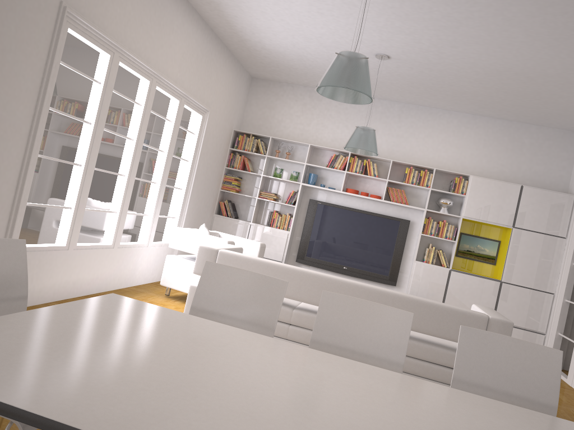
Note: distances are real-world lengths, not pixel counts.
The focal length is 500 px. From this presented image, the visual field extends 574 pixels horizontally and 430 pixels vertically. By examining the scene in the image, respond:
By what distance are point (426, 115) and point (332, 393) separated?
7123mm

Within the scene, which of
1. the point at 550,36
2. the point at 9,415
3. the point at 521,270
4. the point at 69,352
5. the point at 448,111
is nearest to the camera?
the point at 9,415

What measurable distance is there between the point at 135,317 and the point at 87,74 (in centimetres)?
317

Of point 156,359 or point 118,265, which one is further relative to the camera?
point 118,265

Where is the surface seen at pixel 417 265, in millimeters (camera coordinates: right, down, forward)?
(2007, 938, 7623)

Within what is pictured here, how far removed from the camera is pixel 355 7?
16.7 ft

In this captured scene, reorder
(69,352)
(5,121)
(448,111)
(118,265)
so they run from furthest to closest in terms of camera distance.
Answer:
(448,111) → (118,265) → (5,121) → (69,352)

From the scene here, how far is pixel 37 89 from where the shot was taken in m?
3.87

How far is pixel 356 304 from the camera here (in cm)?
258

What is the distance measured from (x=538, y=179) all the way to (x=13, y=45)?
724 cm

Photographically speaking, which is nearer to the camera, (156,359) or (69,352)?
(69,352)

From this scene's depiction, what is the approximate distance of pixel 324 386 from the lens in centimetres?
171

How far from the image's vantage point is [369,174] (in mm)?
7925

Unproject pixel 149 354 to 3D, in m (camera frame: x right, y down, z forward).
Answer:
(-0.45, 0.49, 1.63)

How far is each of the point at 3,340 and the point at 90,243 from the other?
382 centimetres

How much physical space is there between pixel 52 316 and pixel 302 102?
282 inches

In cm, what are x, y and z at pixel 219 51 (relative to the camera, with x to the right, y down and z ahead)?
(-97, -220, 711)

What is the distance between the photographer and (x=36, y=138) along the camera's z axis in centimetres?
392

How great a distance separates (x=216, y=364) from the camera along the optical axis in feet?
5.53

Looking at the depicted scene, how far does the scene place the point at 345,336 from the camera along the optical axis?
2.52 metres

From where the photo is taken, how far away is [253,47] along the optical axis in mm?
7112

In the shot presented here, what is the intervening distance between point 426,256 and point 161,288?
3.98 meters

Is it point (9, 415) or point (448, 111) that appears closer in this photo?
point (9, 415)
